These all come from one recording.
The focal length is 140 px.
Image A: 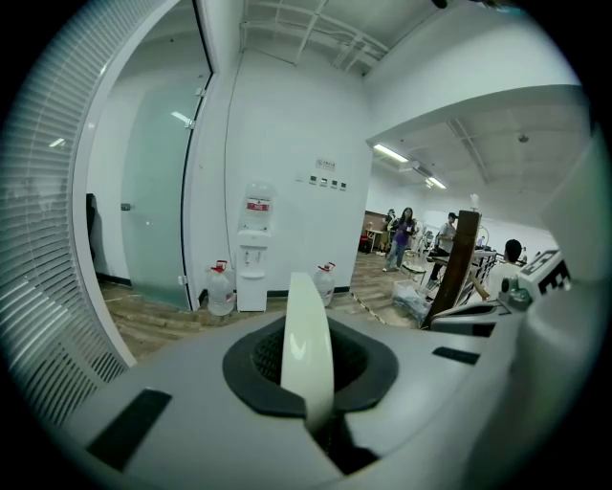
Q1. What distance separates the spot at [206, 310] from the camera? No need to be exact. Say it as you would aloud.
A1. one hundred twenty-two centimetres

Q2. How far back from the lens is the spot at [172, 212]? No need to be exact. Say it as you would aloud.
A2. ninety-three centimetres

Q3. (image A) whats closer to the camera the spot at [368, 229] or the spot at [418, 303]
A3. the spot at [418, 303]

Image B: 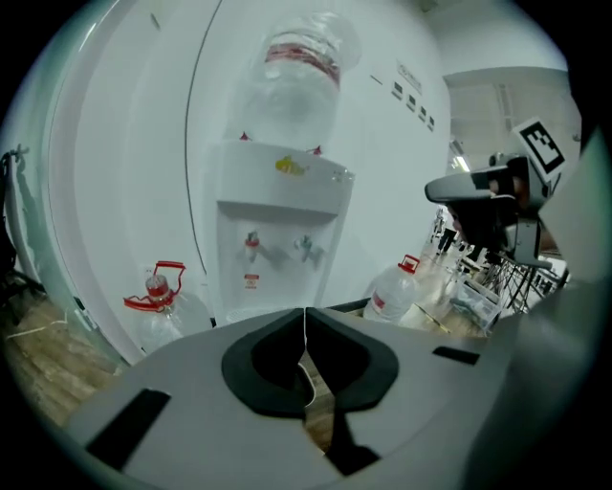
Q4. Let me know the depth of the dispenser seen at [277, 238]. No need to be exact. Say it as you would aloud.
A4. thirty-one centimetres

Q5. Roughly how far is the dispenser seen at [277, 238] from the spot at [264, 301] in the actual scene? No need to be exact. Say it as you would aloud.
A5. eighteen centimetres

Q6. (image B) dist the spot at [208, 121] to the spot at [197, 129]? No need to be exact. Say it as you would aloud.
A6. four centimetres

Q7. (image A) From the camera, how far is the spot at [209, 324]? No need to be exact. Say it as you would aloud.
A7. one hundred seven centimetres

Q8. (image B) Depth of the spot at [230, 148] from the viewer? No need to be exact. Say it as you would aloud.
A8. nineteen centimetres

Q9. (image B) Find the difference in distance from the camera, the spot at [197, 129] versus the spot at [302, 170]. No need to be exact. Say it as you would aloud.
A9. seven centimetres

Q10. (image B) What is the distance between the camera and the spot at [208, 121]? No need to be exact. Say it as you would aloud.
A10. thirty-two centimetres

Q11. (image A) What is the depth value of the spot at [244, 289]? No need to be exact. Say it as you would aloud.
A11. one hundred twenty-eight centimetres

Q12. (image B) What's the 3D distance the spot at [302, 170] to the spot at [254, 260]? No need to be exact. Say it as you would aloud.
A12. twenty-one centimetres

